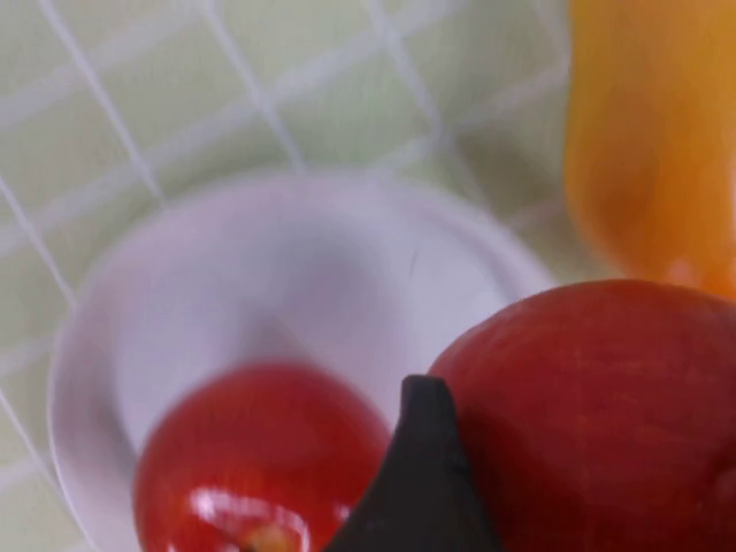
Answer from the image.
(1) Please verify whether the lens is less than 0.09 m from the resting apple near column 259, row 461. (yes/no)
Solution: No.
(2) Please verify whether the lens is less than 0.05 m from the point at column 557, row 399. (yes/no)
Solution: No.
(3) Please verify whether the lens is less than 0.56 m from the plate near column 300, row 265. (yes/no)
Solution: Yes.
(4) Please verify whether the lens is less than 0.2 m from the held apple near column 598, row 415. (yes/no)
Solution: Yes.
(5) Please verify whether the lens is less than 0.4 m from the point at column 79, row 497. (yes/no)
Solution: Yes.
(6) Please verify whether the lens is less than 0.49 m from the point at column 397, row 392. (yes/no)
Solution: Yes.
